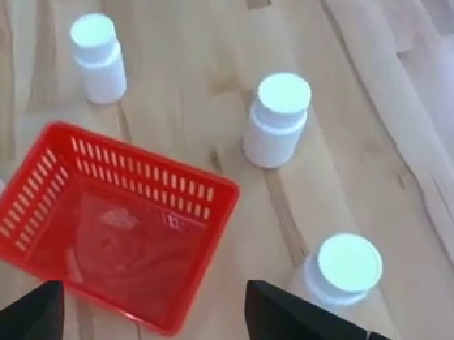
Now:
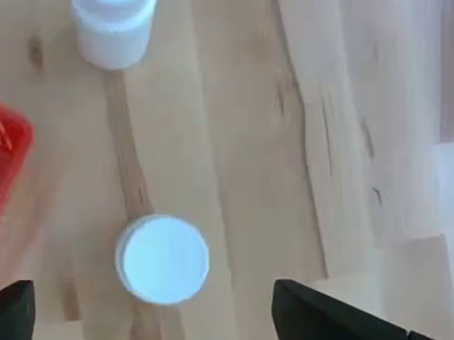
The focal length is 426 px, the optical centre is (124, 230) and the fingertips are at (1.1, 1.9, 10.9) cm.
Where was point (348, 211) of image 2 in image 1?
out of view
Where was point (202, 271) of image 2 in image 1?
[376, 276]
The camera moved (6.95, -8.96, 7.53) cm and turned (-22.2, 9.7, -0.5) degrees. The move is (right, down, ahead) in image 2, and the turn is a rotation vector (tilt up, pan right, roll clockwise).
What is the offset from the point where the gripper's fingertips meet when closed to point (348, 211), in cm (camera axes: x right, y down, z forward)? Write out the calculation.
In image 1: out of view, so can't triangulate
Depth by eye ≈ 24.7 cm
Right of the camera = (x - centre x) * depth / focal length = (348 - 124) * 24.7 / 426 = 13.0 cm
Down from the camera = (y - centre y) * depth / focal length = (211 - 230) * 24.7 / 426 = -1.1 cm
Offset = (right, down, depth) - fingertips = (13.0, -1.1, 24.7) - (1.1, 1.9, 10.9) = (11.9, -3.0, 13.8) cm
Would closing now pinch that exact spot? no
